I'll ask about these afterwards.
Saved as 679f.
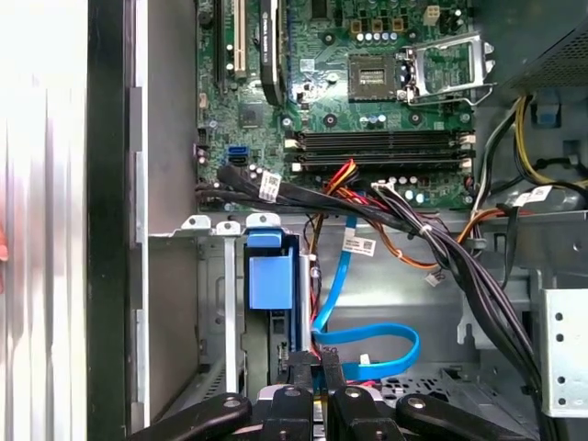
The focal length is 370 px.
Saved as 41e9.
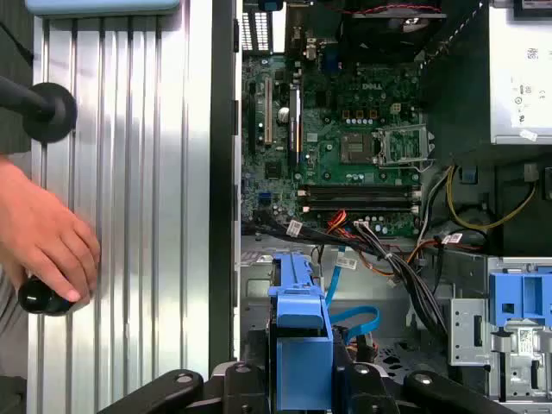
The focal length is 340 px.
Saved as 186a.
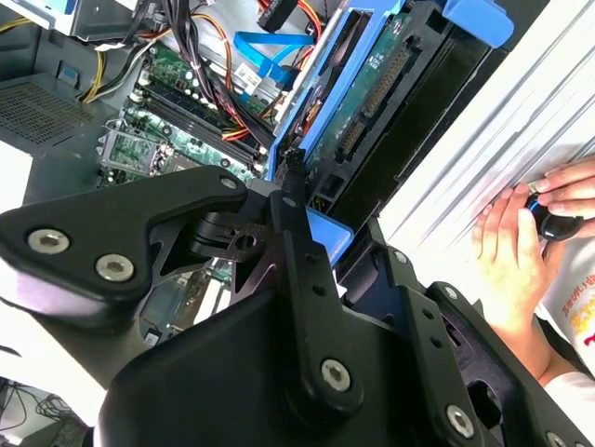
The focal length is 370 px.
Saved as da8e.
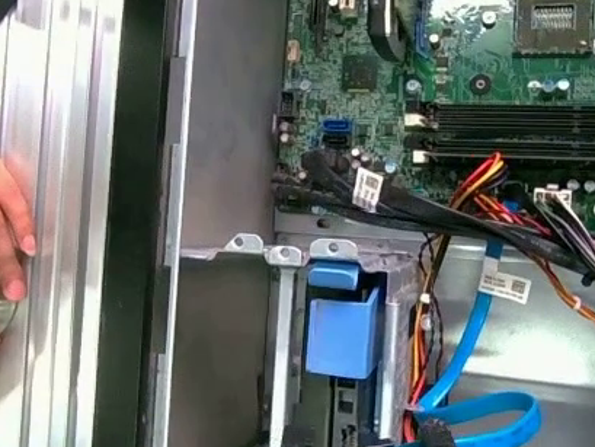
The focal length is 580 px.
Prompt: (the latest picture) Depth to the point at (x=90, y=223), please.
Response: 42.5 cm.

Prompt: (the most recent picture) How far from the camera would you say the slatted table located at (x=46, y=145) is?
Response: 43.9 cm.

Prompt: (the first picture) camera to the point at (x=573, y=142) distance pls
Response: 32.3 cm.

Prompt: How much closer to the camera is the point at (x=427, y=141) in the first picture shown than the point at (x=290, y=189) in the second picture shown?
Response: 14.1 cm.

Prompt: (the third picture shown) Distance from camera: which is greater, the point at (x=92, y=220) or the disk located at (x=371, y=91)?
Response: The disk located at (x=371, y=91).

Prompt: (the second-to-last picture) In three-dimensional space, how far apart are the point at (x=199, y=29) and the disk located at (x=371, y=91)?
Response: 32.8 cm.

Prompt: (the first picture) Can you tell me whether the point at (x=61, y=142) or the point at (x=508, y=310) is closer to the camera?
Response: The point at (x=508, y=310).

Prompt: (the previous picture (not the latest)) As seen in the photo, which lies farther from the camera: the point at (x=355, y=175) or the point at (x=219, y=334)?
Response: The point at (x=355, y=175).

